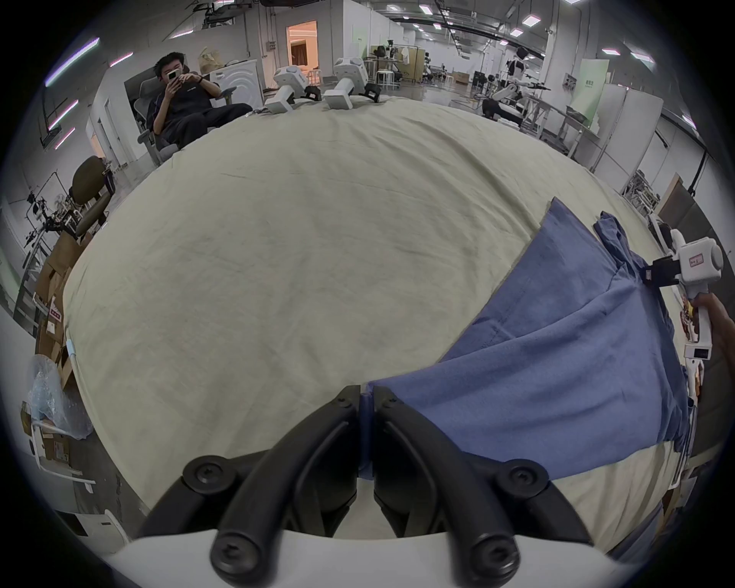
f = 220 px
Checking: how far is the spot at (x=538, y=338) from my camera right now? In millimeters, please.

130

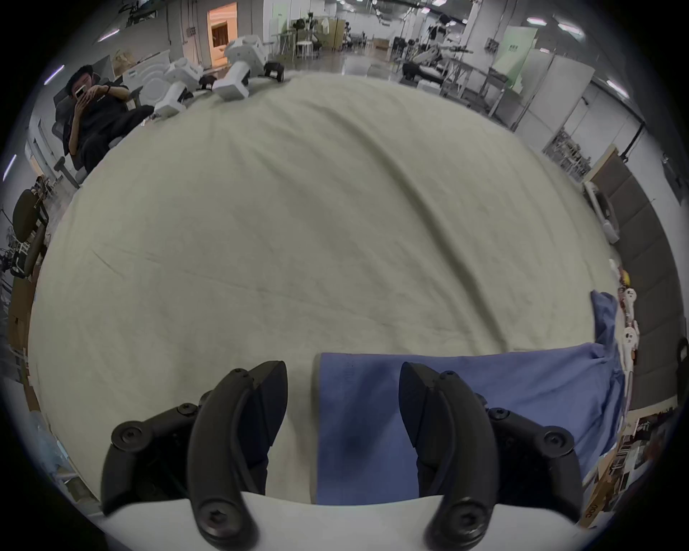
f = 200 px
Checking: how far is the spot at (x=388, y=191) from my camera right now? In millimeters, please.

198

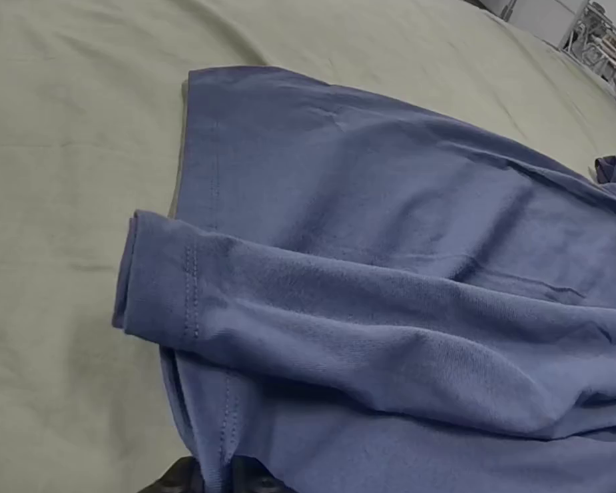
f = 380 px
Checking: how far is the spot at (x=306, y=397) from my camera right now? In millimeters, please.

142

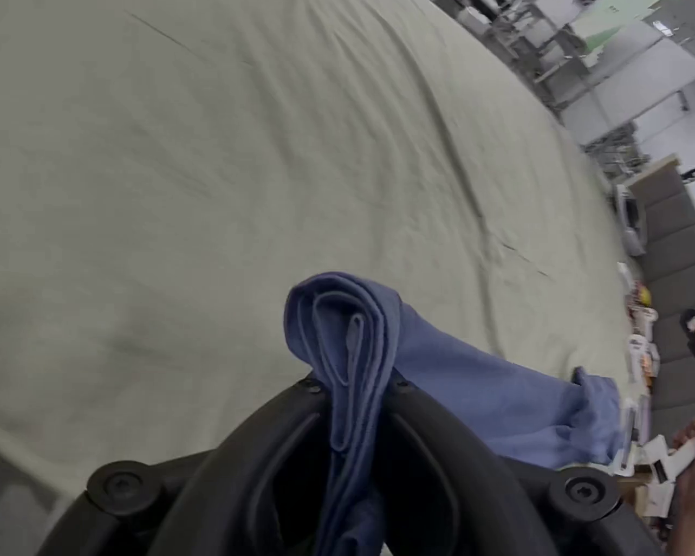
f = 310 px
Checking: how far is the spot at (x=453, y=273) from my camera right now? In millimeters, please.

294

